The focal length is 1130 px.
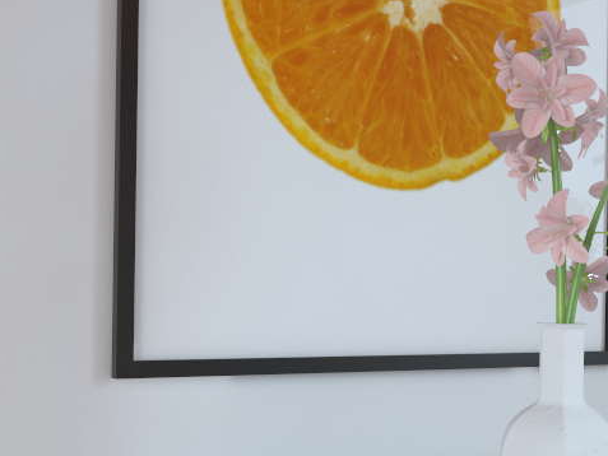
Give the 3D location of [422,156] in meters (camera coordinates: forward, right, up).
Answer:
(1.57, 0.16, 0.10)

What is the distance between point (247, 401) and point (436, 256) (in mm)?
341

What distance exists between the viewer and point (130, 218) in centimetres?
136

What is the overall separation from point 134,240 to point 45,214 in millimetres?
105

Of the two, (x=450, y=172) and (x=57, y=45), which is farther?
(x=450, y=172)

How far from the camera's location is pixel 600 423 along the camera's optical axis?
45.1 inches

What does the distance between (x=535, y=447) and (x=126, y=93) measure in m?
0.63

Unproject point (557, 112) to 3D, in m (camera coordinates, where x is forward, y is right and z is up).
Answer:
(1.18, 0.27, 0.12)

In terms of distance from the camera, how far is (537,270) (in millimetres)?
1652

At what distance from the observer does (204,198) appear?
141 centimetres

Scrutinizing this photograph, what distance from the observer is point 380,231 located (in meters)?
1.53

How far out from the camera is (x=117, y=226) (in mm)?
1356

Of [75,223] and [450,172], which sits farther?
[450,172]

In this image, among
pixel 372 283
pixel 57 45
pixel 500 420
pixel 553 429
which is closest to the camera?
pixel 553 429

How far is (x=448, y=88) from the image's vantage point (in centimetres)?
159

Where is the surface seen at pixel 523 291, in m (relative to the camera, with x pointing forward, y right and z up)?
(1.64, 0.32, -0.09)

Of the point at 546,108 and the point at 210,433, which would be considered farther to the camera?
the point at 210,433

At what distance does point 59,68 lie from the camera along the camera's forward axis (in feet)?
4.42

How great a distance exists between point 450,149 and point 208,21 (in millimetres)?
389

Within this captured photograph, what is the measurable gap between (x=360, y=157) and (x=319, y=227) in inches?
4.5

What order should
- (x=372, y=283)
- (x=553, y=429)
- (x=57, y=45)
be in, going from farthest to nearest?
(x=372, y=283) → (x=57, y=45) → (x=553, y=429)

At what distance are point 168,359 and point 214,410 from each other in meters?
0.09

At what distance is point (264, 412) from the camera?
1.45 meters
